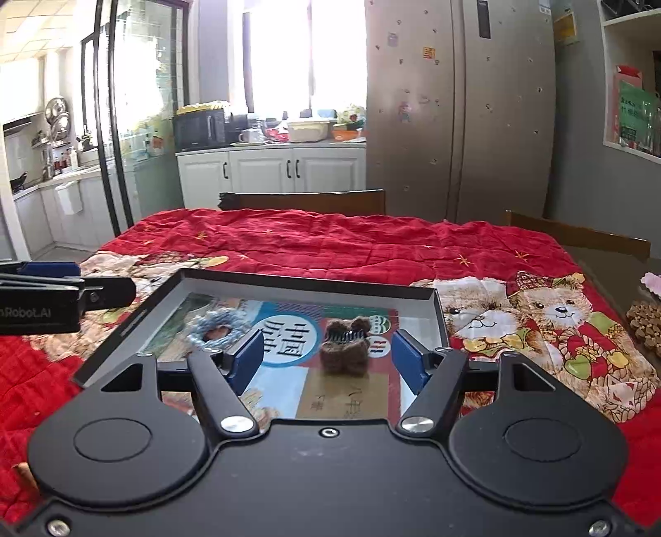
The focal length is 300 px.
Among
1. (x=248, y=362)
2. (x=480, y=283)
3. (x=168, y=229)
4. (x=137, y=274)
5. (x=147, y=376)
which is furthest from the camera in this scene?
(x=168, y=229)

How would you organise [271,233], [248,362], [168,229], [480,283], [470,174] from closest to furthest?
[248,362]
[480,283]
[271,233]
[168,229]
[470,174]

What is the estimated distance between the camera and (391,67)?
113.3 cm

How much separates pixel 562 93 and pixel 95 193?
329.4 cm

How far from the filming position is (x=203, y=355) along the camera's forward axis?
8.6cm

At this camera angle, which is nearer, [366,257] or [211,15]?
[366,257]

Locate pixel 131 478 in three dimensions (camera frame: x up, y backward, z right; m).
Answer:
(-0.037, -0.034, -0.033)

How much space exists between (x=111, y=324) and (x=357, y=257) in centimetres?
37.0

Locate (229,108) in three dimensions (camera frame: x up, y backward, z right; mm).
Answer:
(1019, -1827, -665)

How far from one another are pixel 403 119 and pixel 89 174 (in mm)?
2486

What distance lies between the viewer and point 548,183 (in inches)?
46.59

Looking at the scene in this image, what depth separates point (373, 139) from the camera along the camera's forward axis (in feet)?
4.283

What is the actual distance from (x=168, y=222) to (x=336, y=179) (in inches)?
50.48

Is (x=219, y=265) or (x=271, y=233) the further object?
(x=271, y=233)

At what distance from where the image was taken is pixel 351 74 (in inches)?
73.62

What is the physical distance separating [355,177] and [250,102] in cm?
112.8

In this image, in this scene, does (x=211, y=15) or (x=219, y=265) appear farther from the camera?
(x=211, y=15)

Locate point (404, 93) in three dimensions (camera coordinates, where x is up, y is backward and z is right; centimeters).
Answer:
(72.8, -117.7, 33.0)

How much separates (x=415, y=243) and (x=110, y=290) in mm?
466

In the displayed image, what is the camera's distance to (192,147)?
192.5 cm

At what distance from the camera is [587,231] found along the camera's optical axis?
0.577m

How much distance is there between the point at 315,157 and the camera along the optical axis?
5.775ft

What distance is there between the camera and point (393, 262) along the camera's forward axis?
0.453m
